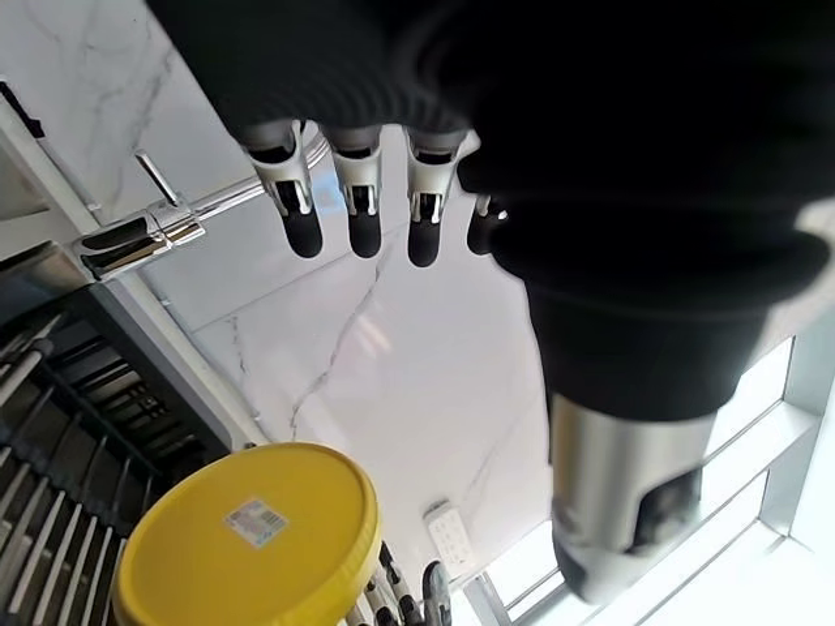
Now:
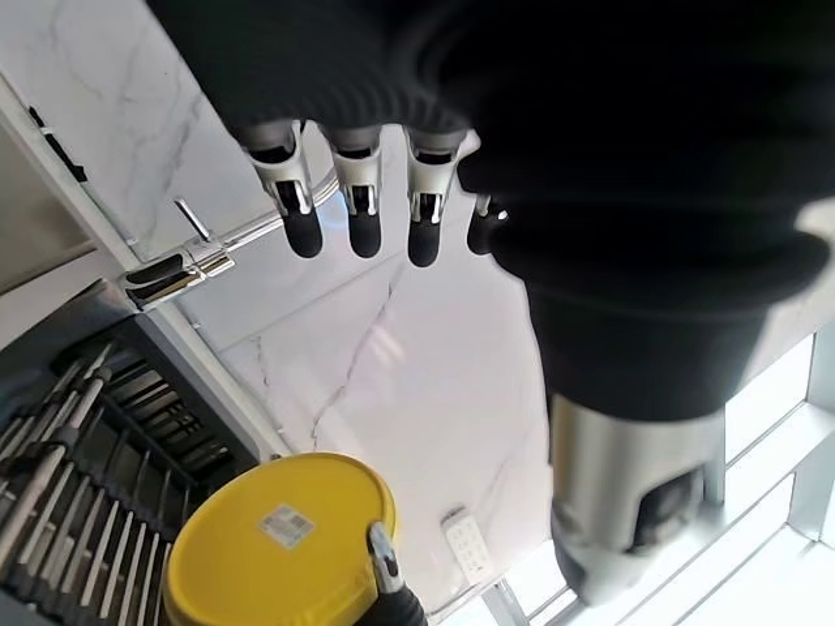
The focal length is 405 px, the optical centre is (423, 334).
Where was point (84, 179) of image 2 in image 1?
[40, 134]
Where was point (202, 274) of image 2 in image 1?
[169, 242]
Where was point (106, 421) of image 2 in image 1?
[56, 403]
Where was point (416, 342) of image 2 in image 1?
[404, 328]
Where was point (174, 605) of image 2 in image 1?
[124, 611]
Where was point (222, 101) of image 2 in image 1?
on the gripper
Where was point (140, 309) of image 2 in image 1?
[97, 279]
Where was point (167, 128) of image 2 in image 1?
[135, 81]
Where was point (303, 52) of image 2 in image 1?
on the gripper
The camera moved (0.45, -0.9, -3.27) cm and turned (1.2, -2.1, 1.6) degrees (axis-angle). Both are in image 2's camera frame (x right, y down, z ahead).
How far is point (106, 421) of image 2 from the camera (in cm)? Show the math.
Same point in image 1: (56, 403)
Lens distortion: small
With the camera's turn undone = (56, 403) rotated by (-1.2, 2.1, -1.6) degrees = (83, 419)
Shift in x = 83 - 106 = -23 px
Pixels from centre = 83 - 423 = -340 px
Depth = (focal length · move right - pixels from centre · move ahead) / shift = (405 · 0.45 - (-340) · (-3.27)) / (-23) = (182.25 - 1111.8) / (-23) = -929.55 / (-23) = 40.4 cm
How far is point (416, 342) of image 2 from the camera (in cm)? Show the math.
Same point in image 1: (404, 328)
Lens distortion: small
With the camera's turn undone = (404, 328) rotated by (-1.2, 2.1, -1.6) degrees = (419, 337)
Shift in y = 337 - 342 = -5 px, too small to triangulate
Estimated depth ≈ 72.9 cm
